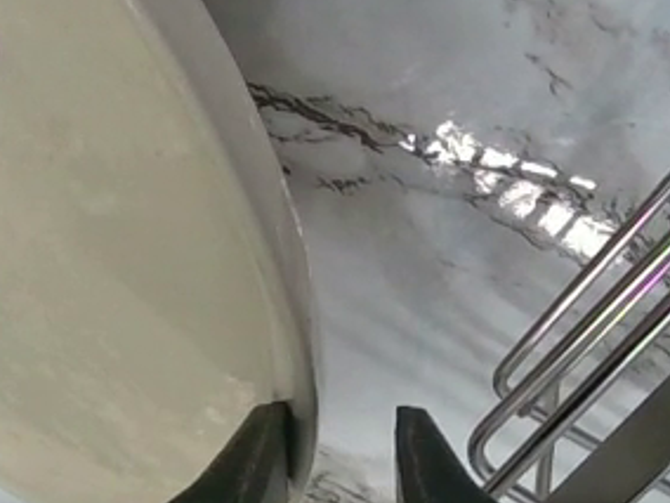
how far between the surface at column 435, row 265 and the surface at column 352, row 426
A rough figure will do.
It comes to 59 mm.
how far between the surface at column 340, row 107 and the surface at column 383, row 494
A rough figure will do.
It comes to 121 mm.
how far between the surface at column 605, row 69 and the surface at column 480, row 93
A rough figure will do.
It comes to 28 mm.
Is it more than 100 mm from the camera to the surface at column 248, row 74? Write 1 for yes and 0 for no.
1
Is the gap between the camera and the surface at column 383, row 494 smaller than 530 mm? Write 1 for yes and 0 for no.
1
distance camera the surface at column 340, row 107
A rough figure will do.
Maybe 215 mm.
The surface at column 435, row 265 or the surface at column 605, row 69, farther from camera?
The farther one is the surface at column 435, row 265.
